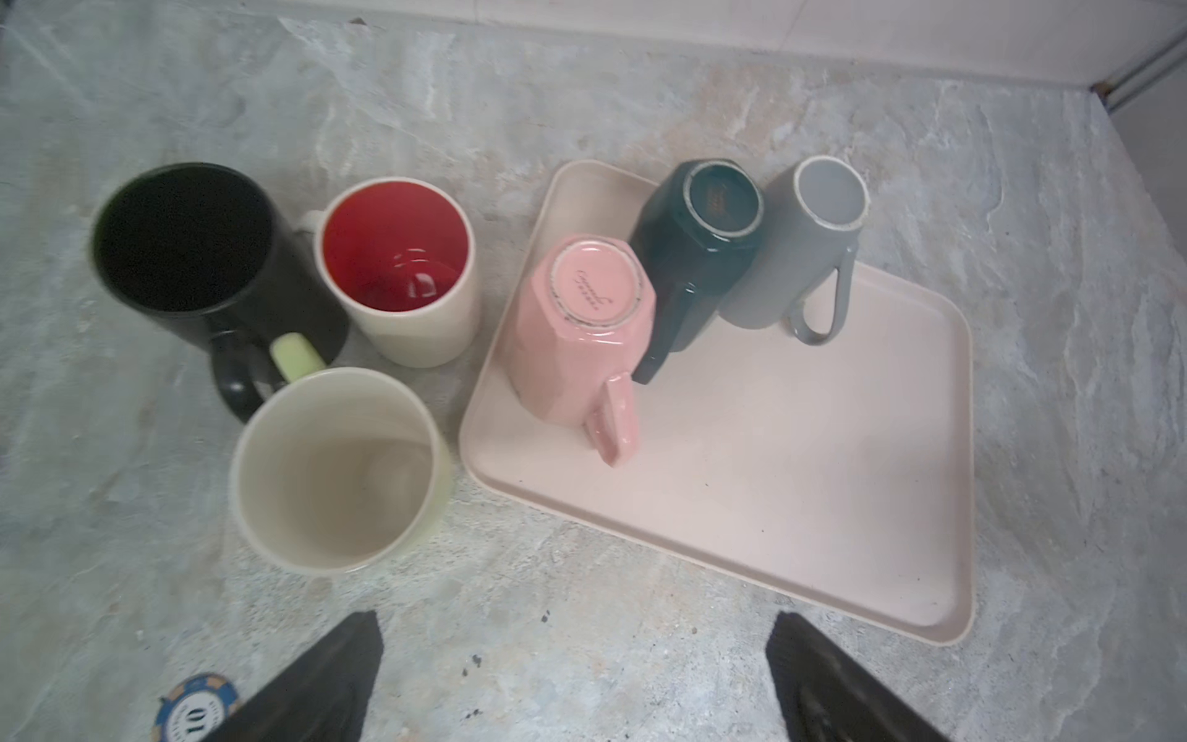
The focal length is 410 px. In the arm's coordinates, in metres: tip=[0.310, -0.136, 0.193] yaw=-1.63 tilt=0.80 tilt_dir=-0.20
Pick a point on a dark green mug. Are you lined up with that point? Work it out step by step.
Dark green mug: pixel (694, 257)
Spot straight below the gripper: (526, 577)
Gap right in the picture ~ 0.082 m
Gap up in the picture ~ 0.158 m
Picture right, in the arm's axes = (cos(yaw), sin(yaw)) = (cos(-1.63), sin(-1.63)) = (-0.059, -0.998)
Picture up, in the arm's axes = (-sin(yaw), cos(yaw)) = (0.998, -0.059)
Move = gap right * picture right + gap up * picture up = 0.082 * (-0.059, -0.998) + 0.158 * (0.998, -0.059) = (0.153, -0.091) m
New position = tip + move = (0.310, -0.136) + (0.153, -0.091) = (0.463, -0.227) m
Distance to move = sqrt(0.153**2 + (-0.091)**2) = 0.178 m
Lined up (within 0.02 m)? 0.178 >= 0.02, so no
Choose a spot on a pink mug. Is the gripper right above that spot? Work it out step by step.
Pink mug: pixel (578, 334)
Spot straight below the gripper: (526, 577)
Gap right in the picture ~ 0.016 m
Gap up in the picture ~ 0.106 m
Picture right, in the arm's axes = (cos(yaw), sin(yaw)) = (cos(-1.63), sin(-1.63)) = (-0.059, -0.998)
Picture up, in the arm's axes = (-sin(yaw), cos(yaw)) = (0.998, -0.059)
Move = gap right * picture right + gap up * picture up = 0.016 * (-0.059, -0.998) + 0.106 * (0.998, -0.059) = (0.105, -0.022) m
New position = tip + move = (0.310, -0.136) + (0.105, -0.022) = (0.415, -0.158) m
Distance to move = sqrt(0.105**2 + (-0.022)**2) = 0.107 m
Lined up (within 0.02 m)? 0.107 >= 0.02, so no
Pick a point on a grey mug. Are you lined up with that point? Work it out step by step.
Grey mug: pixel (790, 257)
Spot straight below the gripper: (526, 577)
Gap right in the picture ~ 0.161 m
Gap up in the picture ~ 0.183 m
Picture right, in the arm's axes = (cos(yaw), sin(yaw)) = (cos(-1.63), sin(-1.63)) = (-0.059, -0.998)
Picture up, in the arm's axes = (-sin(yaw), cos(yaw)) = (0.998, -0.059)
Move = gap right * picture right + gap up * picture up = 0.161 * (-0.059, -0.998) + 0.183 * (0.998, -0.059) = (0.173, -0.171) m
New position = tip + move = (0.310, -0.136) + (0.173, -0.171) = (0.483, -0.307) m
Distance to move = sqrt(0.173**2 + (-0.171)**2) = 0.243 m
Lined up (within 0.02 m)? 0.243 >= 0.02, so no
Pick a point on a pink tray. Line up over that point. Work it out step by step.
Pink tray: pixel (770, 481)
Spot straight below the gripper: (526, 577)
Gap right in the picture ~ 0.179 m
Gap up in the picture ~ 0.059 m
Picture right, in the arm's axes = (cos(yaw), sin(yaw)) = (cos(-1.63), sin(-1.63)) = (-0.059, -0.998)
Picture up, in the arm's axes = (-sin(yaw), cos(yaw)) = (0.998, -0.059)
Move = gap right * picture right + gap up * picture up = 0.179 * (-0.059, -0.998) + 0.059 * (0.998, -0.059) = (0.048, -0.182) m
New position = tip + move = (0.310, -0.136) + (0.048, -0.182) = (0.358, -0.318) m
Distance to move = sqrt(0.048**2 + (-0.182)**2) = 0.188 m
Lined up already (within 0.02 m)? 0.188 >= 0.02, so no
